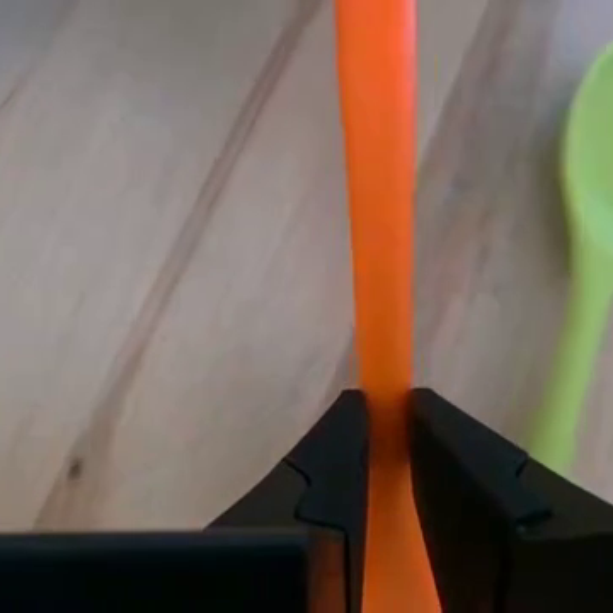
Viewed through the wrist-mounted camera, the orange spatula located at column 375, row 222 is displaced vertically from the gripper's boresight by 3.7 cm up.
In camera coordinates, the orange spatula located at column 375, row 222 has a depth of 9.6 cm.
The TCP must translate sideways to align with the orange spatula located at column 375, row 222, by 0.2 cm to the left.
